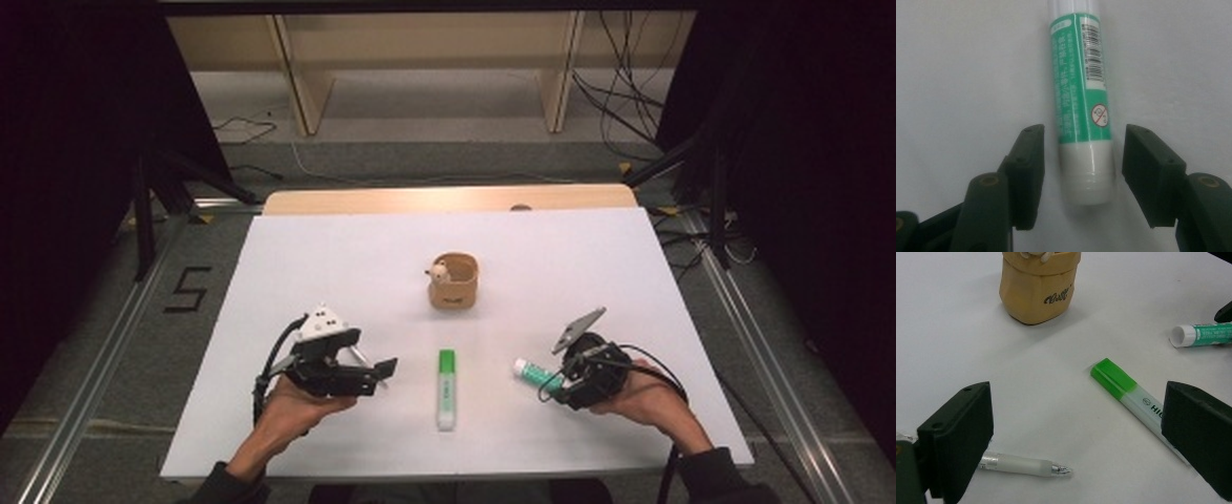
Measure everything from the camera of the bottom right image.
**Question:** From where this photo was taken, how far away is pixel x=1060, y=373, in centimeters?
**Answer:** It's roughly 22.3 centimeters from the lens.

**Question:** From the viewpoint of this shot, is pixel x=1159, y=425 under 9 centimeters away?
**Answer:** Nope.

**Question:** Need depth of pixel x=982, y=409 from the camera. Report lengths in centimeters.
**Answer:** Approximately 8.7 centimeters.

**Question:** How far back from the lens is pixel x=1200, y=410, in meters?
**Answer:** Close to 0.077 meters.

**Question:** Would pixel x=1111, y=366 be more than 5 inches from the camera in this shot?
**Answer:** Yep.

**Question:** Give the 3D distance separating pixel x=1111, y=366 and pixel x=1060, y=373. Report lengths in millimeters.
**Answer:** Best guess: 50 millimeters.

